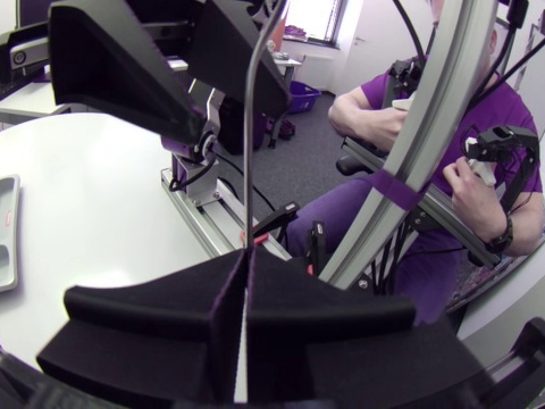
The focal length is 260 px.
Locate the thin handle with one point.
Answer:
(250, 136)

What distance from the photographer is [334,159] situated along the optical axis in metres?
2.162

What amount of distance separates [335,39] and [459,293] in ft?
12.270

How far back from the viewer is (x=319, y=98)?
11.300ft

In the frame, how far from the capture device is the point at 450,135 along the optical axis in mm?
120

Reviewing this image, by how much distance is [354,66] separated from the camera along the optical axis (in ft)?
10.022

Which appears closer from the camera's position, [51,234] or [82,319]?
[82,319]

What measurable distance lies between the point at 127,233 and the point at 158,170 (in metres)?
0.176

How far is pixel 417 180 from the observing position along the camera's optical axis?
0.463ft

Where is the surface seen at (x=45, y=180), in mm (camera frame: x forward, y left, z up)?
(395, 488, 42)

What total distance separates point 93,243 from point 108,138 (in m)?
0.344

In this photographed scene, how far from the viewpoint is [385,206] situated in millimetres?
166

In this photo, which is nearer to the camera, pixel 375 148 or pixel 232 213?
pixel 232 213

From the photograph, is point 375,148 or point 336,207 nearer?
point 375,148

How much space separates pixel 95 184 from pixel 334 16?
406.2 centimetres

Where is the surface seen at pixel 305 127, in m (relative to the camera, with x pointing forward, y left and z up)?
(2.533, -0.349, 0.777)

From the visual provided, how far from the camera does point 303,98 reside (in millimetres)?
2628

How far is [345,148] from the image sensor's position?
2.146 ft
